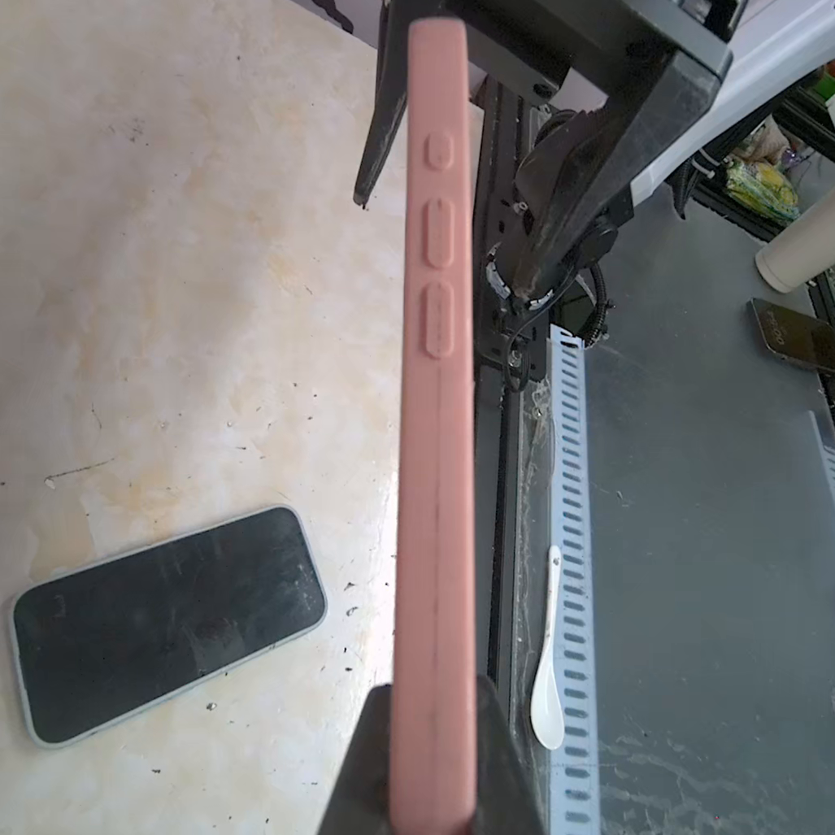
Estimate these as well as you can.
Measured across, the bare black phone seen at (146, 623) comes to 7 cm.
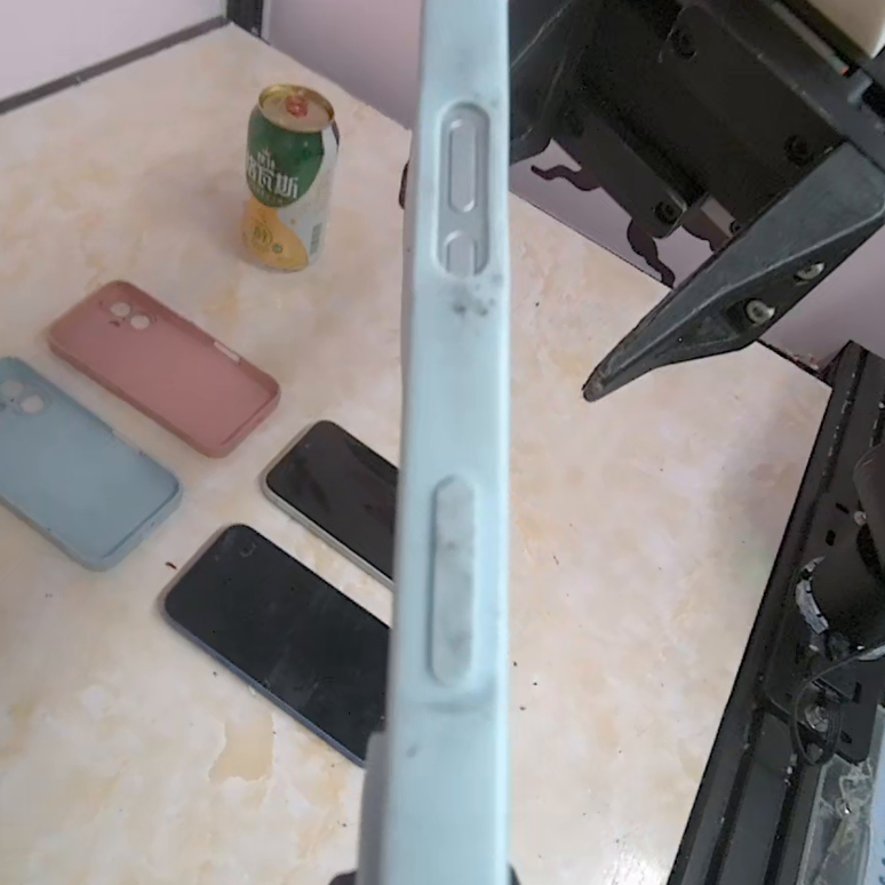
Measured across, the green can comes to 6 cm.
